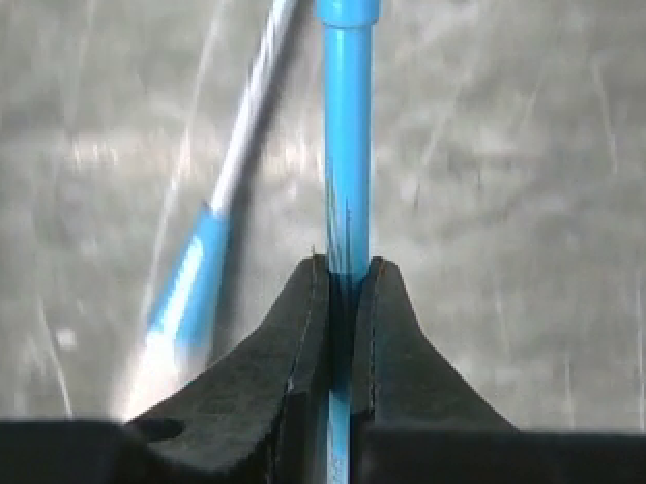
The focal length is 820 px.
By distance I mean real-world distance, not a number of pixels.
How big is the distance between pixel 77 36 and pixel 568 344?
18.4cm

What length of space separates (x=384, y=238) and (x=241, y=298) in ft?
0.18

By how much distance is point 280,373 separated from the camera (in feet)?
0.31

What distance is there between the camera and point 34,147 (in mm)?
277

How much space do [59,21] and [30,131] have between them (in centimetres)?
4.0

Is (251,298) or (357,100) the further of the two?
(251,298)

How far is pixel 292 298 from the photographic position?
122 mm

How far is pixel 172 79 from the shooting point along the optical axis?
0.839 feet

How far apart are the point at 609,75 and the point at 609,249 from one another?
0.176 feet

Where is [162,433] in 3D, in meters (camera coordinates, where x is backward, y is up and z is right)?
(-0.073, -0.016, -0.014)

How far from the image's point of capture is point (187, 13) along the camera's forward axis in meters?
0.25

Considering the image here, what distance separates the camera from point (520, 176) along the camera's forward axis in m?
0.24

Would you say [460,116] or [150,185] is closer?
[460,116]

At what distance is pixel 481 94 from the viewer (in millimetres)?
234

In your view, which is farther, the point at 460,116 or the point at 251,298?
the point at 251,298

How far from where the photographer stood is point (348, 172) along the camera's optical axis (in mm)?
122

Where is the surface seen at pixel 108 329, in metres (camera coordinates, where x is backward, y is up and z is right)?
(-0.298, -0.031, -0.076)

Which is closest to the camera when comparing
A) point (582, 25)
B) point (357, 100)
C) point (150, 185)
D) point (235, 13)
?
point (357, 100)

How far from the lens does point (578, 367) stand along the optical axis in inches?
10.23

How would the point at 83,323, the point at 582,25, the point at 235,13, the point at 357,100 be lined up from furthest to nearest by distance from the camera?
1. the point at 83,323
2. the point at 235,13
3. the point at 582,25
4. the point at 357,100

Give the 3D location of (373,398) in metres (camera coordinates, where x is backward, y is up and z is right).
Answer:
(-0.086, -0.016, 0.005)

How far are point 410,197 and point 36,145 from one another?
12.7 centimetres

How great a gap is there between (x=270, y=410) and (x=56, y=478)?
0.05 meters
